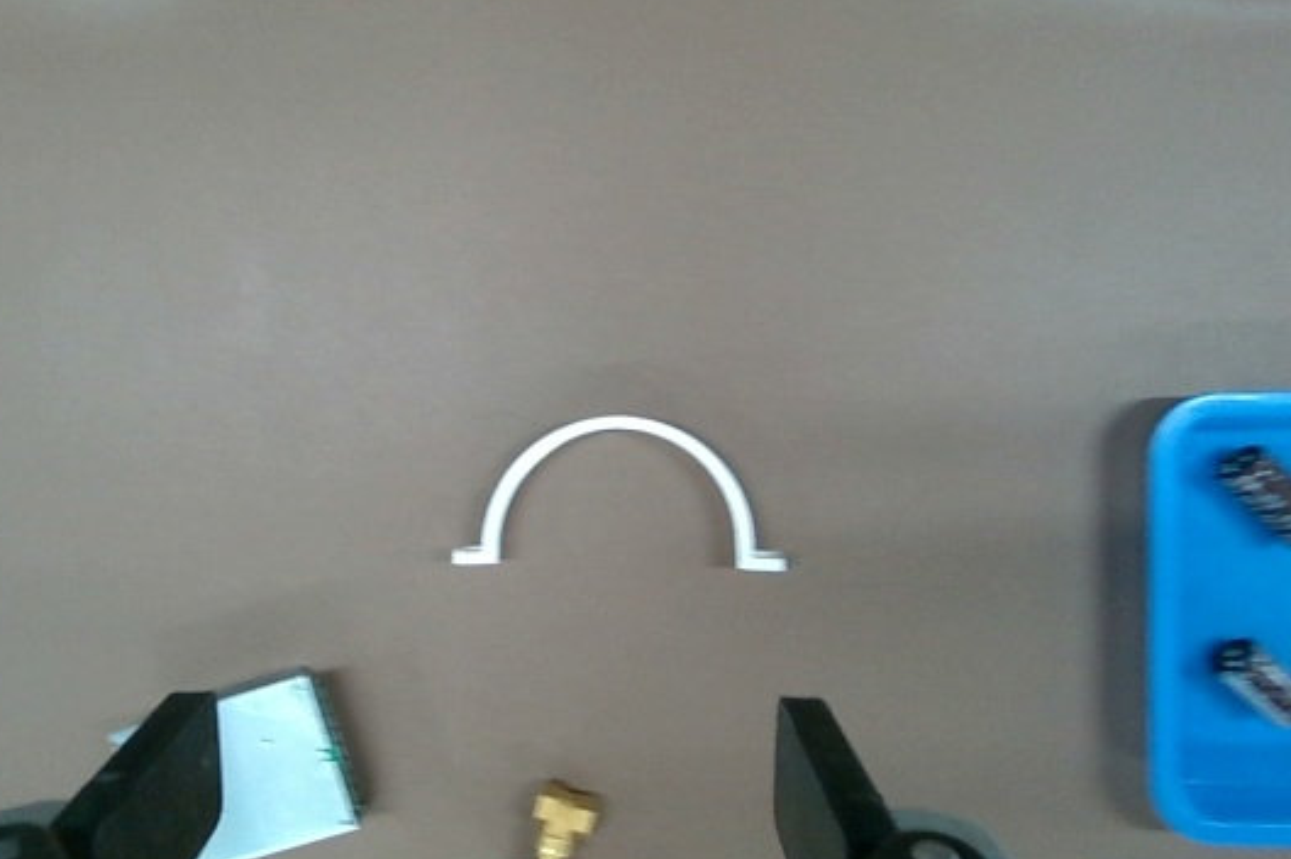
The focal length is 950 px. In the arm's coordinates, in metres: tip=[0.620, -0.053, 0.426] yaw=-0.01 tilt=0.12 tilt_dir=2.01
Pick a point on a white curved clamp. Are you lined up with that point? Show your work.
White curved clamp: pixel (481, 552)
Where the gripper would land: (577, 501)
Offset right in the image ≈ -0.058 m
Offset up in the image ≈ -0.029 m
Image right, in the arm's axes = (cos(yaw), sin(yaw)) = (cos(-0.01), sin(-0.01)) = (1.000, -0.010)
Image up, in the arm's axes = (-sin(yaw), cos(yaw)) = (0.010, 1.000)
Move = offset right × image right + offset up × image up = -0.058 × (1.000, -0.010) + (-0.029) × (0.010, 1.000) = (-0.058, -0.028) m
Target = tip + move = (0.620, -0.053) + (-0.058, -0.028) = (0.562, -0.081) m
Length of the move = √((-0.058)² + (-0.028)²) = 0.064 m
Lined up (within 0.02 m)? 0.064 ≥ 0.02, so no
